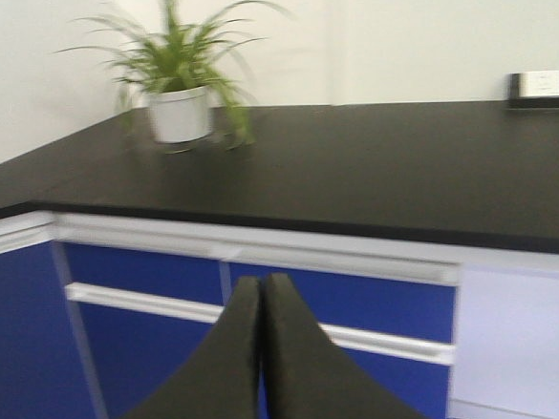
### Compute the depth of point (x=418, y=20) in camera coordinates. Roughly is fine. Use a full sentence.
The camera is separated from point (x=418, y=20) by 121 cm.

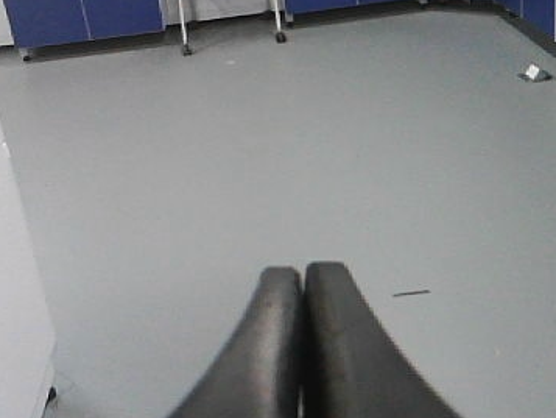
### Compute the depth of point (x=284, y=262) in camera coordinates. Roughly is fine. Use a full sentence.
The camera is separated from point (x=284, y=262) by 205 cm.

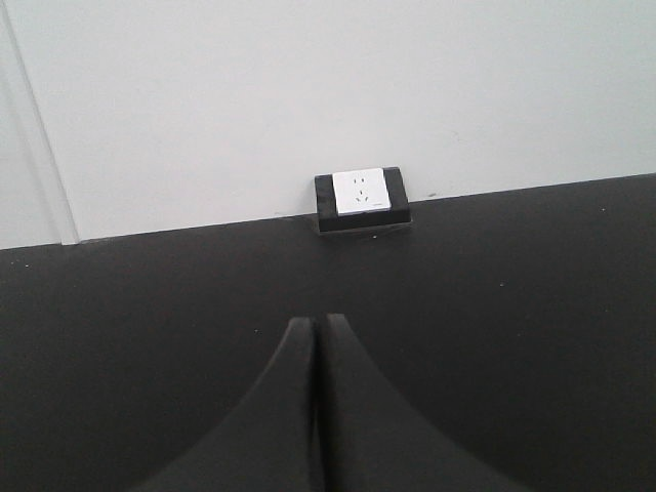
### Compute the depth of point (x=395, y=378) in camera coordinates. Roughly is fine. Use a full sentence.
The camera is separated from point (x=395, y=378) by 46 cm.

